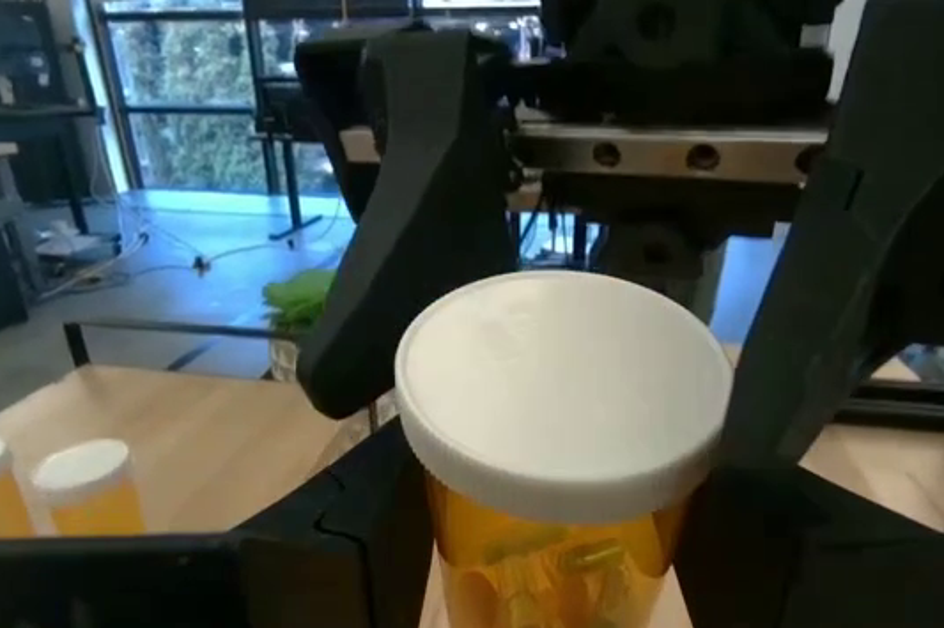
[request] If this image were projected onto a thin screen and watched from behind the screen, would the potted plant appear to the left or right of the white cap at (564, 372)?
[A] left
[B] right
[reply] B
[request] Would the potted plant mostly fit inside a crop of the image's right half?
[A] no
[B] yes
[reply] A
